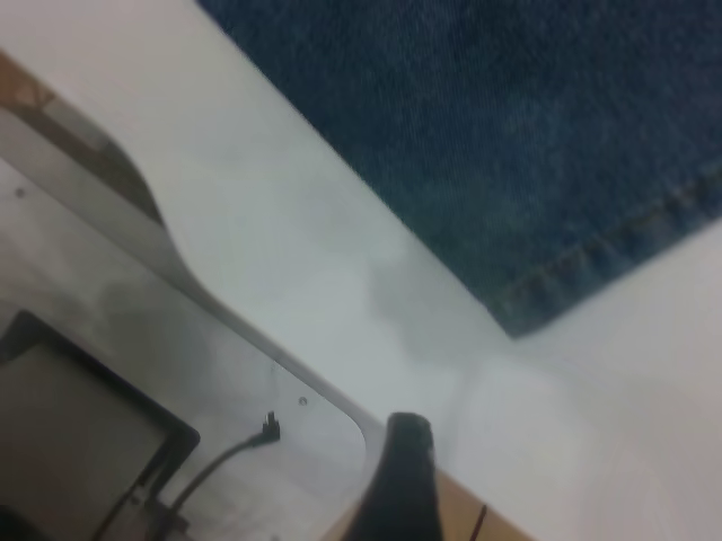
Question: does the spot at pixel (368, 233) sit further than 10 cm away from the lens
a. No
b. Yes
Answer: b

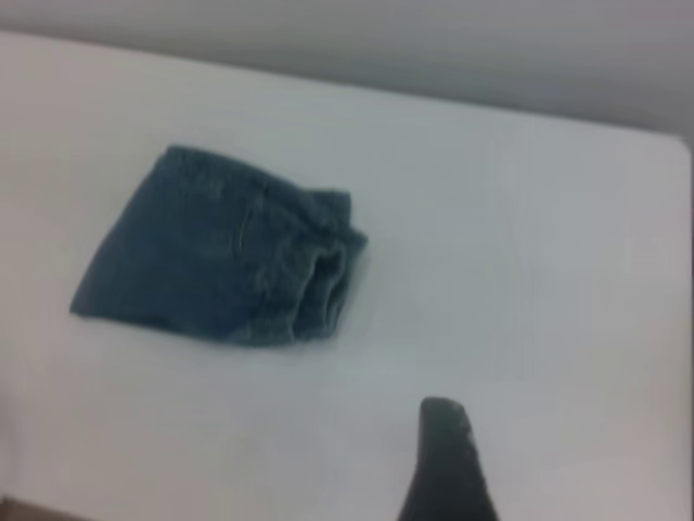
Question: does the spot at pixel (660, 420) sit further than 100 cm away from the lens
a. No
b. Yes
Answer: a

